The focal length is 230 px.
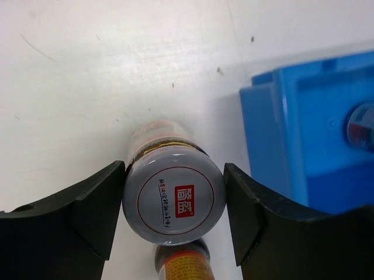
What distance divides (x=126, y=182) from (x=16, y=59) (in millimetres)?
202

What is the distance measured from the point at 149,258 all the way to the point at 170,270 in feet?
0.24

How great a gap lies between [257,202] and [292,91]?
105 millimetres

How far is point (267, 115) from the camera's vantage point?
19.6cm

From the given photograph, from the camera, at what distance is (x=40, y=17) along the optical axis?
8.87 inches

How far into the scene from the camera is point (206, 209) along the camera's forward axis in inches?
5.16

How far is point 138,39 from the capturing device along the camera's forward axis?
0.788ft

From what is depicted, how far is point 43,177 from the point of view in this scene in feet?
0.83

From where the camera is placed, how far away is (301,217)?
0.201 ft

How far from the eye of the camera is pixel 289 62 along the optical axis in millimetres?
264

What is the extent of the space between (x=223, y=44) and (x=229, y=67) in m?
0.03

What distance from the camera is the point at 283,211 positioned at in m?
0.07

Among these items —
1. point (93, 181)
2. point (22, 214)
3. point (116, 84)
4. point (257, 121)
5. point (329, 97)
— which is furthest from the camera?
point (329, 97)

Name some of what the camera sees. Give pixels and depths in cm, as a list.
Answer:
- grey-capped bottle [174,201]: 12.6 cm

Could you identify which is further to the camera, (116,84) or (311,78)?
(116,84)

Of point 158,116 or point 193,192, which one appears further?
point 158,116

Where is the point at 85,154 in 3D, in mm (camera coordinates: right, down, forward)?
(-108, 14, 255)

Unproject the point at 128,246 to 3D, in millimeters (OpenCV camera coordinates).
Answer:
(-66, 129, 282)
